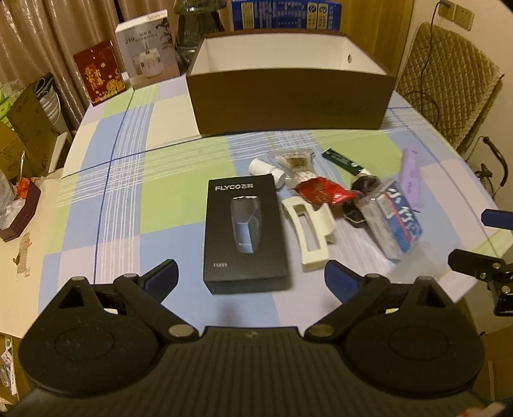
Would a sticker reading 'bigger of the pair' be misplaced if it went on the black shaver box @ x=244, y=258 rather than the brown cardboard box @ x=291, y=79? yes
If only a small patch of counter is free, is the brown cardboard box @ x=291, y=79 the better one to put there rather than the black shaver box @ x=244, y=258? no
